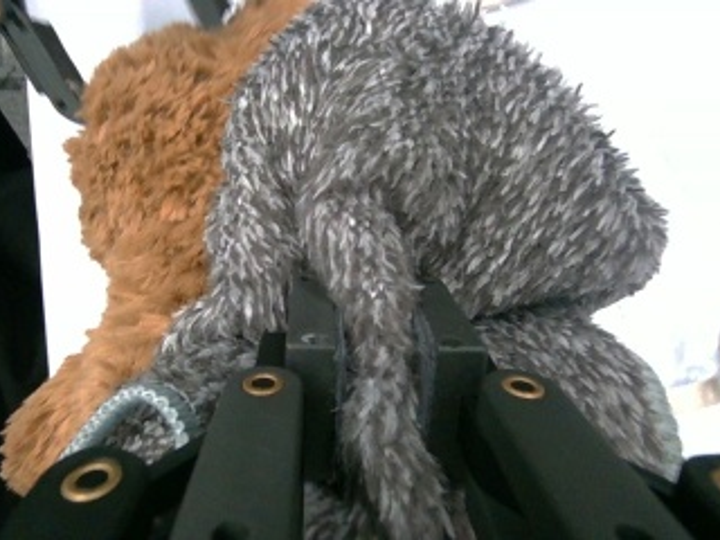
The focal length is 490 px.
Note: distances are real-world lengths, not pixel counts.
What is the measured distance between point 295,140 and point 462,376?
59 mm

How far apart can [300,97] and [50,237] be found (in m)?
0.218

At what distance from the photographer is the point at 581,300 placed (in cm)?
11.4

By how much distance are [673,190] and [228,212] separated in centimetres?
23.1

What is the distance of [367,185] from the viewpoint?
0.094 meters

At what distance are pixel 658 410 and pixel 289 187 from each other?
8.3cm

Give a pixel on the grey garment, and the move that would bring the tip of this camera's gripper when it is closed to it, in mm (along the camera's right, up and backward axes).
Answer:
[469, 147], offset (24, 33, 11)

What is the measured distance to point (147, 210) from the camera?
169 mm

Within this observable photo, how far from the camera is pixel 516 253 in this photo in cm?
10.2

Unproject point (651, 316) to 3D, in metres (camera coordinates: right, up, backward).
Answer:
(0.128, -0.020, -0.228)

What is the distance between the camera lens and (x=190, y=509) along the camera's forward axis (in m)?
0.048

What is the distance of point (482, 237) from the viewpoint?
0.102 metres

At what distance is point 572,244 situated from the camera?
4.02 inches

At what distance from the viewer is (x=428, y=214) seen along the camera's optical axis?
0.321ft

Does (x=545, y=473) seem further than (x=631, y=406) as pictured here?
No

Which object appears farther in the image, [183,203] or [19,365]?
[19,365]

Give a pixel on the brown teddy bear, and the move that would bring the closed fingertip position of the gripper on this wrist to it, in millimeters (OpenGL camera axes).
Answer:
(142, 147), offset (-75, 52, -54)

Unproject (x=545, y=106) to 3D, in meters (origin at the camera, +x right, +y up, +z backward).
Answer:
(0.039, 0.034, -0.107)

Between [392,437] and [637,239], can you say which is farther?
[637,239]
